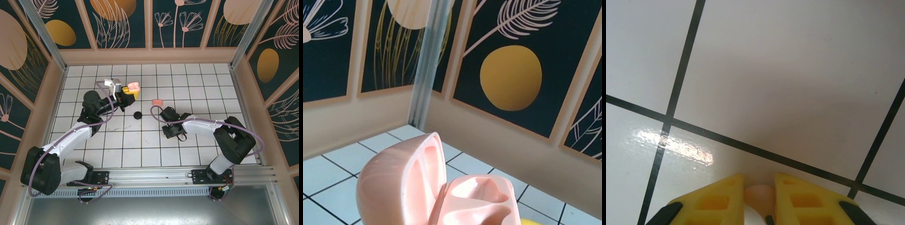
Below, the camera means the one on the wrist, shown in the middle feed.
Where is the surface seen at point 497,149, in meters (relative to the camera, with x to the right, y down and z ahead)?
(0.133, 0.108, 0.827)

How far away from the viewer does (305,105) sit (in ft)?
1.95

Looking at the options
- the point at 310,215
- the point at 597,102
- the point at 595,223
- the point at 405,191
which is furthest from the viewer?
the point at 597,102

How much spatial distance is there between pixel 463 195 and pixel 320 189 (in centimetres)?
52.2

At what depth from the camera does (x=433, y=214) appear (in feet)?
0.24

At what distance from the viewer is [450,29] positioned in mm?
839

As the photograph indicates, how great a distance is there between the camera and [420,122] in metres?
0.94

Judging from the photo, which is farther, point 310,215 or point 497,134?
point 497,134

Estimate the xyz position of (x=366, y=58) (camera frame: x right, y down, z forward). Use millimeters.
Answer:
(-198, -124, 692)

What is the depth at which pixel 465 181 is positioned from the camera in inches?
3.44

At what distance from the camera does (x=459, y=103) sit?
0.87m

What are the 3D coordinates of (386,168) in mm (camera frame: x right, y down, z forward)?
(-15, 13, 66)

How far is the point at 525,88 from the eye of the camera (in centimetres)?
75.9

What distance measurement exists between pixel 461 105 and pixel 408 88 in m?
0.17

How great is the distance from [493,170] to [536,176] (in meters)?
0.14

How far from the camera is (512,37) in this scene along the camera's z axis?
75.1cm

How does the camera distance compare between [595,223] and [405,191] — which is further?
[595,223]

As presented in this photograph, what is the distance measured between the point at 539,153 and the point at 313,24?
60.2 cm

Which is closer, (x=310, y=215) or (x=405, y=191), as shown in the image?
(x=405, y=191)

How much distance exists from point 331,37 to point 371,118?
0.820 ft

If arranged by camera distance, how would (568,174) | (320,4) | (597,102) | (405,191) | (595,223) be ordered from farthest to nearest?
(568,174) > (597,102) > (595,223) > (320,4) > (405,191)

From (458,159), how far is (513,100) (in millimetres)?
222

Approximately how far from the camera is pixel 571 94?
2.297 ft
